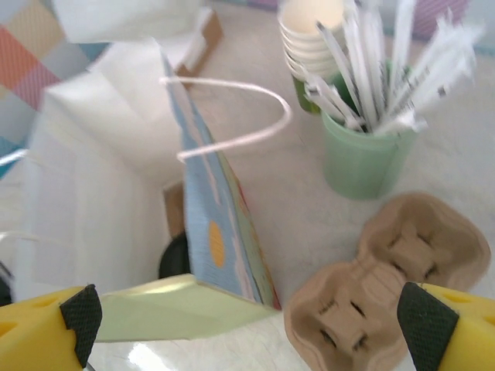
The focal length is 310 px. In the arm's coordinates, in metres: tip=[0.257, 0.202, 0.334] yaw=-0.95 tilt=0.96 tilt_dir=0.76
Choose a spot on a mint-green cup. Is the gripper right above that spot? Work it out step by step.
Mint-green cup: at (363, 164)
Going straight down, the gripper lands at: (297, 332)
Gap right in the image ~ 0.090 m
Gap up in the image ~ 0.168 m
Image right, in the arm's axes = (cos(yaw), sin(yaw)) = (cos(-0.95), sin(-0.95)) = (0.582, -0.813)
Image up, in the arm's axes = (-sin(yaw), cos(yaw)) = (0.813, 0.582)
Move = gap right * image right + gap up * image up = 0.090 * (0.582, -0.813) + 0.168 * (0.813, 0.582) = (0.189, 0.025) m
Goal = tip + move = (0.257, 0.202) + (0.189, 0.025) = (0.446, 0.227) m
Distance to move = sqrt(0.189**2 + 0.025**2) = 0.191 m
Lined up (within 0.02 m)? 0.191 >= 0.02, so no
